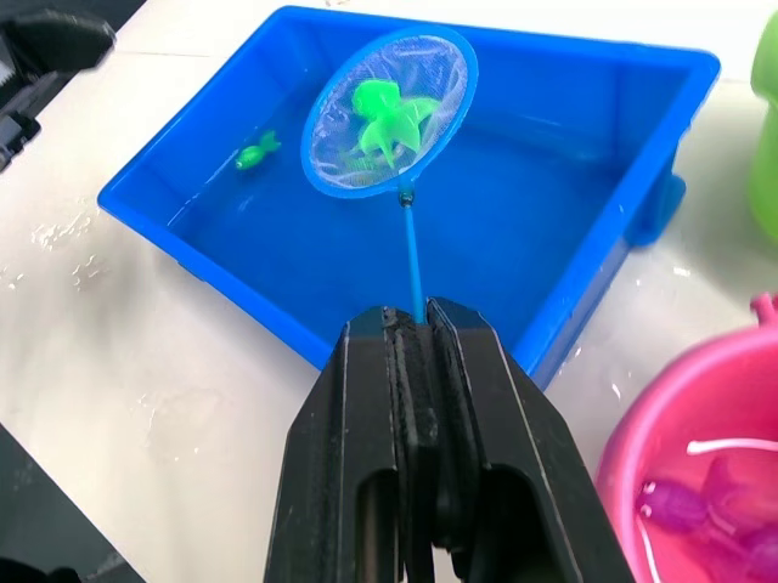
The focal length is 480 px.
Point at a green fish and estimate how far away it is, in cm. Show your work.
Location: (249, 158)
Edge pixels: (236, 168), (275, 138)
Span in the image = √((275 − 236)² + (168 − 138)²) = 49 px
True span ≈ 3.8 cm
Distance from the camera = focal length × true span ÷ span in the image = 480 × 3.8 ÷ 49 = 37.2 cm
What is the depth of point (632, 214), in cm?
18.3
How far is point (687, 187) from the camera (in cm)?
24.1
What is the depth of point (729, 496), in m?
0.164
